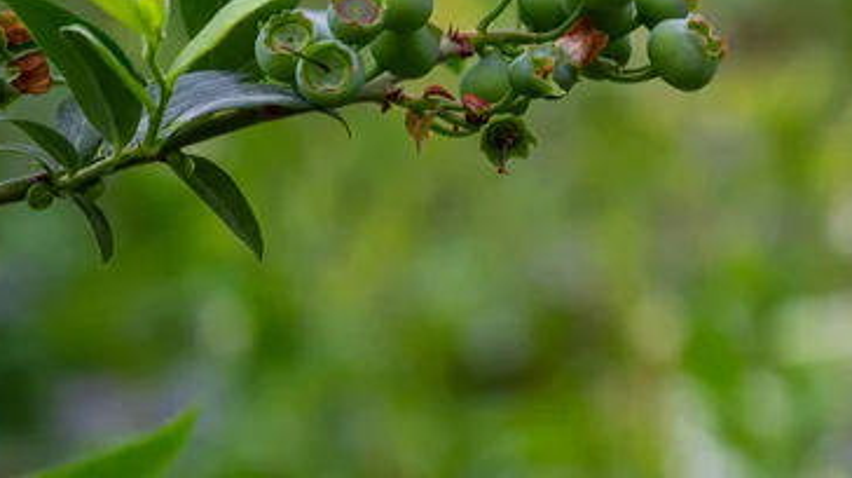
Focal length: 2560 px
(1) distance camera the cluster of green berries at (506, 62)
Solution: 32.6 centimetres
